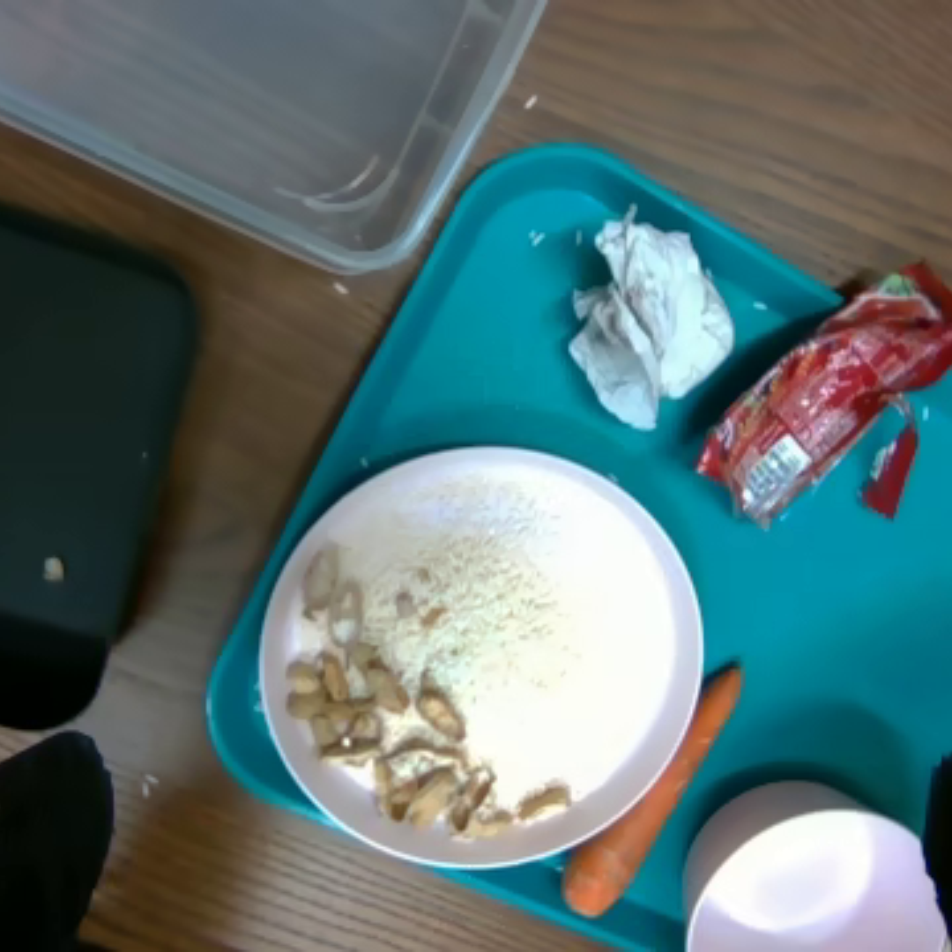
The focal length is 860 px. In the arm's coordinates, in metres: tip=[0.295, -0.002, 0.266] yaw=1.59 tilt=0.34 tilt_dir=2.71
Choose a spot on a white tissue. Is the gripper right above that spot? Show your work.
White tissue: pixel (657, 339)
Where the gripper would land: (421, 463)
Gap right in the picture ≈ 0.088 m
Gap up in the picture ≈ 0.050 m
Picture right, in the arm's axes = (cos(yaw), sin(yaw)) = (cos(1.59), sin(1.59)) = (-0.019, 1.000)
Picture up, in the arm's axes = (-sin(yaw), cos(yaw)) = (-1.000, -0.019)
Move = gap right × picture right + gap up × picture up = 0.088 × (-0.019, 1.000) + 0.050 × (-1.000, -0.019) = (-0.052, 0.087) m
Goal = tip + move = (0.295, -0.002) + (-0.052, 0.087) = (0.243, 0.085) m
Length of the move = √((-0.052)² + 0.087²) = 0.101 m
Lined up (within 0.02 m)? 0.101 ≥ 0.02, so no
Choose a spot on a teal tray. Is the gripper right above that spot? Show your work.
Teal tray: pixel (892, 622)
Where the gripper would land: (421, 463)
Gap right in the picture ≈ 0.220 m
Gap up in the picture ≈ -0.079 m
Picture right, in the arm's axes = (cos(yaw), sin(yaw)) = (cos(1.59), sin(1.59)) = (-0.019, 1.000)
Picture up, in the arm's axes = (-sin(yaw), cos(yaw)) = (-1.000, -0.019)
Move = gap right × picture right + gap up × picture up = 0.220 × (-0.019, 1.000) + (-0.079) × (-1.000, -0.019) = (0.075, 0.222) m
Goal = tip + move = (0.295, -0.002) + (0.075, 0.222) = (0.370, 0.220) m
Length of the move = √(0.075² + 0.222²) = 0.234 m
Lined up (within 0.02 m)? 0.234 ≥ 0.02, so no
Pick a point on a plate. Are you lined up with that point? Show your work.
Plate: pixel (522, 498)
Where the gripper would land: (421, 463)
Gap right in the picture ≈ 0.042 m
Gap up in the picture ≈ -0.017 m
Picture right, in the arm's axes = (cos(yaw), sin(yaw)) = (cos(1.59), sin(1.59)) = (-0.019, 1.000)
Picture up, in the arm's axes = (-sin(yaw), cos(yaw)) = (-1.000, -0.019)
Move = gap right × picture right + gap up × picture up = 0.042 × (-0.019, 1.000) + (-0.017) × (-1.000, -0.019) = (0.016, 0.042) m
Goal = tip + move = (0.295, -0.002) + (0.016, 0.042) = (0.311, 0.040) m
Length of the move = √(0.016² + 0.042²) = 0.045 m
Lined up (within 0.02 m)? 0.045 ≥ 0.02, so no
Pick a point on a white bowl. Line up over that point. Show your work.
White bowl: pixel (633, 559)
Where the gripper would land: (421, 463)
Gap right in the picture ≈ 0.090 m
Gap up in the picture ≈ -0.043 m
Picture right, in the arm's axes = (cos(yaw), sin(yaw)) = (cos(1.59), sin(1.59)) = (-0.019, 1.000)
Picture up, in the arm's axes = (-sin(yaw), cos(yaw)) = (-1.000, -0.019)
Move = gap right × picture right + gap up × picture up = 0.090 × (-0.019, 1.000) + (-0.043) × (-1.000, -0.019) = (0.041, 0.091) m
Goal = tip + move = (0.295, -0.002) + (0.041, 0.091) = (0.336, 0.089) m
Length of the move = √(0.041² + 0.091²) = 0.100 m
Lined up already (within 0.02 m)? 0.100 ≥ 0.02, so no
